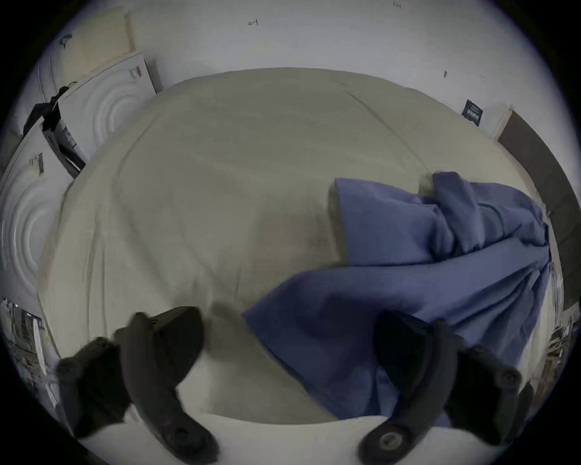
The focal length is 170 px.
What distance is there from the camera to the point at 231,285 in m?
0.094

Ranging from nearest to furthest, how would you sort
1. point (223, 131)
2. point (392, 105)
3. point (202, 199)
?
point (202, 199) < point (223, 131) < point (392, 105)

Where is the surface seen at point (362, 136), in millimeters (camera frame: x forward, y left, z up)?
(165, -81, 111)

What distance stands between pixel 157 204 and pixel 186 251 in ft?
0.220

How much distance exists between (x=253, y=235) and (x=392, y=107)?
1.201 feet

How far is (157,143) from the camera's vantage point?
18.2cm

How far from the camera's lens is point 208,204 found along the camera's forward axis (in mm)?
121

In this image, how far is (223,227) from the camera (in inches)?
4.38

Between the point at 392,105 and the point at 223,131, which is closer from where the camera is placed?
the point at 223,131

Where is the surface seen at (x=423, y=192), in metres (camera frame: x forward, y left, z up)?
(0.126, -0.123, 0.038)

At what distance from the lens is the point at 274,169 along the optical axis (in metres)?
0.136

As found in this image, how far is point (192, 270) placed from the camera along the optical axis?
97mm

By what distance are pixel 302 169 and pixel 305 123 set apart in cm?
8.8

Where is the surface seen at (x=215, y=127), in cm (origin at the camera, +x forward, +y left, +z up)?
(18.2, 9.9, 13.7)

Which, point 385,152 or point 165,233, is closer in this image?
point 165,233

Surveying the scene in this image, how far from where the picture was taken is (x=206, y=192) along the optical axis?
127 millimetres

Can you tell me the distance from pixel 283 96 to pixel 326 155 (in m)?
0.193

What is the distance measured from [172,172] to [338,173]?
164mm

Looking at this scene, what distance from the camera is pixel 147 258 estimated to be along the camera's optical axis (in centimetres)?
10.0

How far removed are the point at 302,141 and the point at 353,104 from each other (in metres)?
0.168

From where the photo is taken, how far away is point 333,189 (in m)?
0.125

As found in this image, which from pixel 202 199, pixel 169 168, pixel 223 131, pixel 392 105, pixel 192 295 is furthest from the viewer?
pixel 392 105

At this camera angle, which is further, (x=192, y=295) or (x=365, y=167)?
(x=365, y=167)
